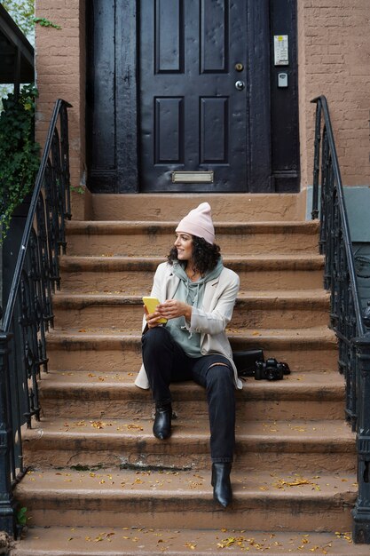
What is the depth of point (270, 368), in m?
4.598
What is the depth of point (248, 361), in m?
4.641
